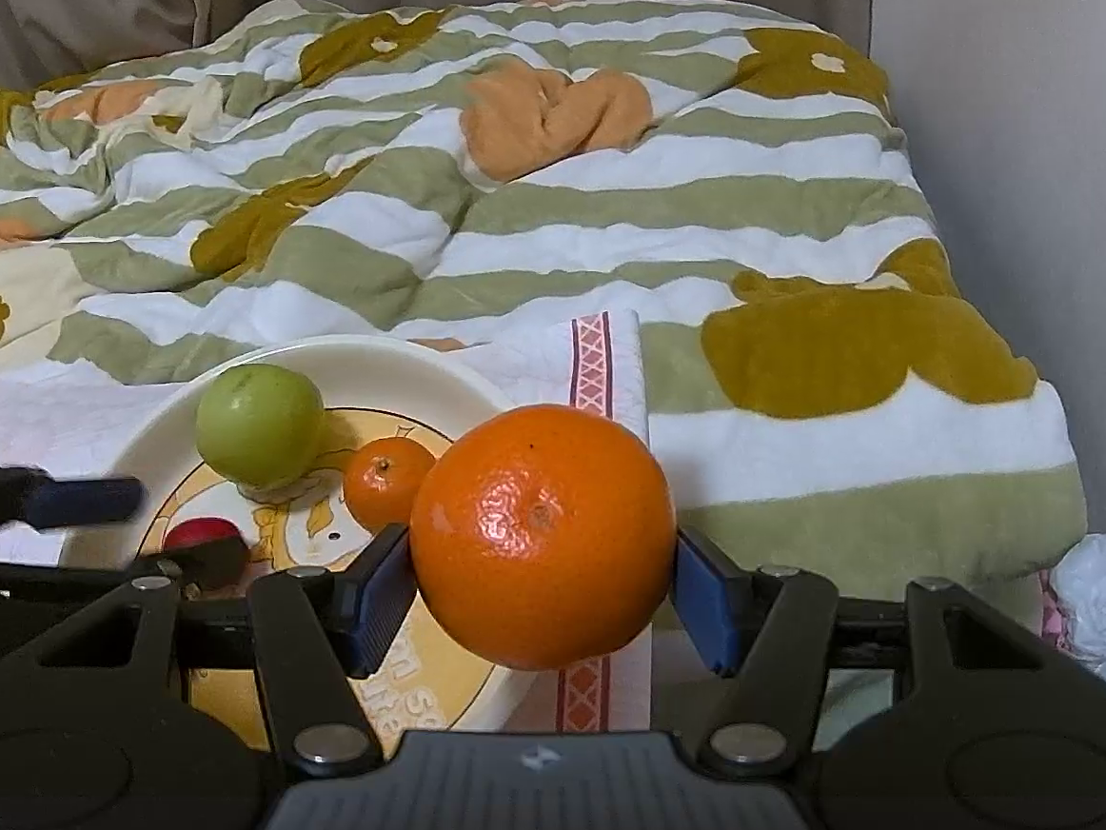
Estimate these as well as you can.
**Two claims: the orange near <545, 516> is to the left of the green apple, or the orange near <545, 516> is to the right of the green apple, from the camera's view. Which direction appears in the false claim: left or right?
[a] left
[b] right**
a

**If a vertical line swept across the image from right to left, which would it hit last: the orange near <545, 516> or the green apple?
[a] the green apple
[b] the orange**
a

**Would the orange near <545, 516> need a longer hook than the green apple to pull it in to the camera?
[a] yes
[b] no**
b

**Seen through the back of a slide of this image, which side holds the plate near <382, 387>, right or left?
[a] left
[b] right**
b

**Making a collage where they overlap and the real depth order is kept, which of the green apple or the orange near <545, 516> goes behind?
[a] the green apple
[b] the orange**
a

